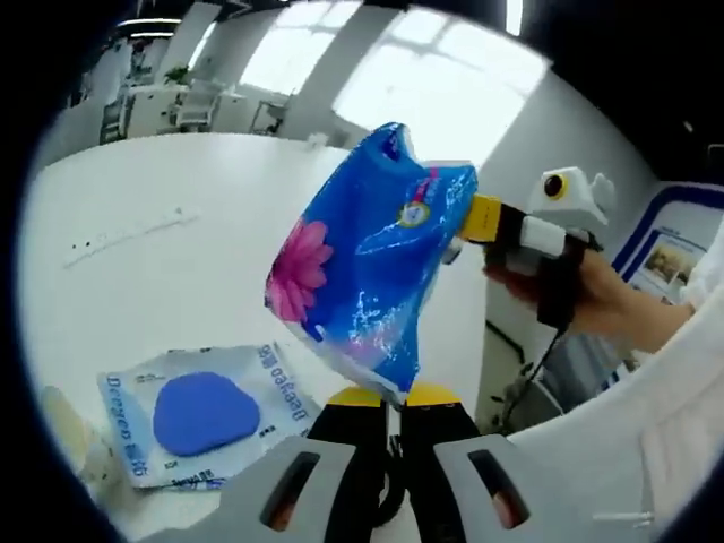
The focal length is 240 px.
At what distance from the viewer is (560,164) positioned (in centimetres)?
151.6

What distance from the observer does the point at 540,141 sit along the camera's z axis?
1524 millimetres

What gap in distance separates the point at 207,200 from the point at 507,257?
0.51m

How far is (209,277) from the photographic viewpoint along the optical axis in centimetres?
26.2

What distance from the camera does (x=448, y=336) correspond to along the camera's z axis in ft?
1.49

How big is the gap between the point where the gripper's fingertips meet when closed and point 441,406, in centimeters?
4.9

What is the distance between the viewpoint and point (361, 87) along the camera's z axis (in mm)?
1967

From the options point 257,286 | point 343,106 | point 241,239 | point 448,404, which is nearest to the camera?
point 448,404

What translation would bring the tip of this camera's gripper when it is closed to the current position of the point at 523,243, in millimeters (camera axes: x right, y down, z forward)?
(88, -72, 5)

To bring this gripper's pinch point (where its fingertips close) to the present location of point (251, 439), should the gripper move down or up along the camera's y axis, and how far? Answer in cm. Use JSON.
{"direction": "down", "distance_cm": 9.6}

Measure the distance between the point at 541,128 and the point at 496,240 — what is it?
2.29 metres

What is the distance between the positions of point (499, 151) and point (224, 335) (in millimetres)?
2248

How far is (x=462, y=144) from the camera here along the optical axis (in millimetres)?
1893

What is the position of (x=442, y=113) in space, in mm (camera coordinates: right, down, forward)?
(552, -1566, 1838)

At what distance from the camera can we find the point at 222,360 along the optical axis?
0.627ft

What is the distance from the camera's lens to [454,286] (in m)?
0.65

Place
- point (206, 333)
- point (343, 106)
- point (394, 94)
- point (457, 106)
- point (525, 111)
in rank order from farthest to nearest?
point (343, 106) > point (394, 94) > point (457, 106) > point (525, 111) > point (206, 333)

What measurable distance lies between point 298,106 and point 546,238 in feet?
4.62

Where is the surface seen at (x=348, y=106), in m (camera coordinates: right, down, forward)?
(-0.386, -1.871, 2.105)

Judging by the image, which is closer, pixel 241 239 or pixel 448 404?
pixel 448 404

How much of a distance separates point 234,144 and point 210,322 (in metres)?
0.78

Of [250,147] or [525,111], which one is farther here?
[525,111]

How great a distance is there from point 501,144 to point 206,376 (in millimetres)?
2314

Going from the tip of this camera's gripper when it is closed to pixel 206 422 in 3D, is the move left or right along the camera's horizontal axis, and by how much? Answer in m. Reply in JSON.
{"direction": "left", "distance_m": 0.152}

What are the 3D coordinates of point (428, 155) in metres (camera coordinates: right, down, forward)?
(0.415, -1.175, 2.050)

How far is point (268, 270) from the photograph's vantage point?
33.6cm

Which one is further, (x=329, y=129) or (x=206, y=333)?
(x=329, y=129)
